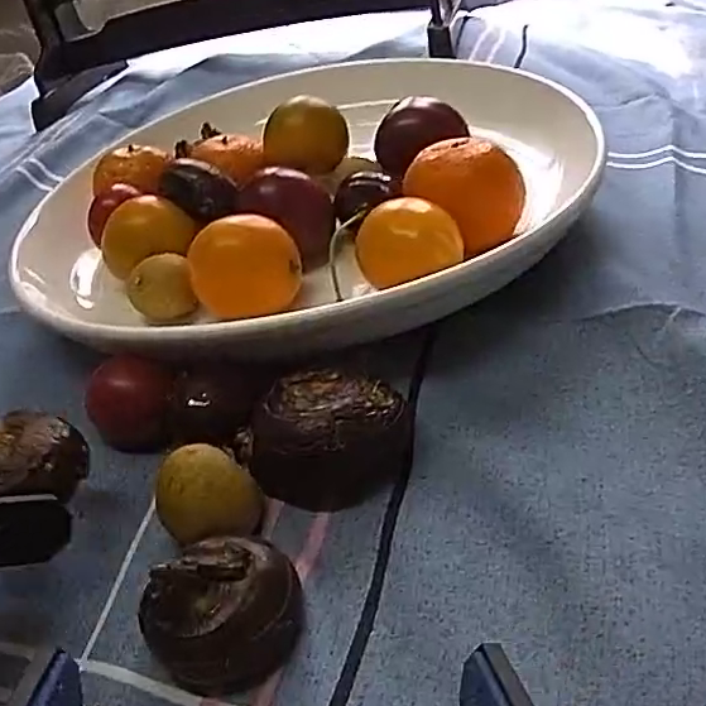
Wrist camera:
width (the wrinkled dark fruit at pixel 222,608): 3.8cm.
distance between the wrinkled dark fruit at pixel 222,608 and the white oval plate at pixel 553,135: 25.4cm.
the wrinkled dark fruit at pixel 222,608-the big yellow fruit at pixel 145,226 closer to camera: The wrinkled dark fruit.
